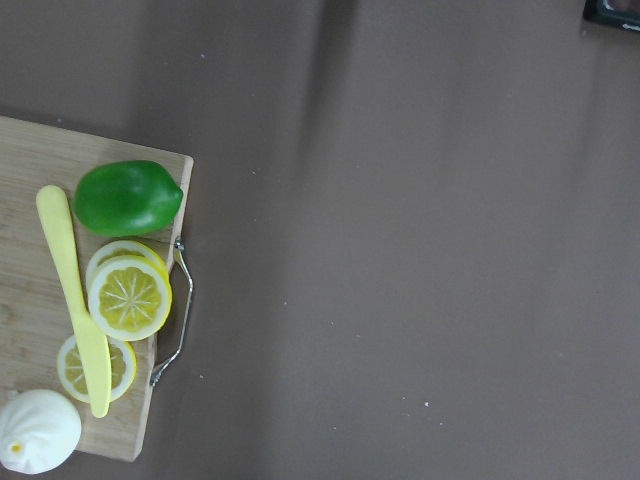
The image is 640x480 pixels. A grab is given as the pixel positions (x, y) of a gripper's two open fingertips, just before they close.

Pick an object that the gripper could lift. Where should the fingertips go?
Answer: [[135, 147], [139, 248]]

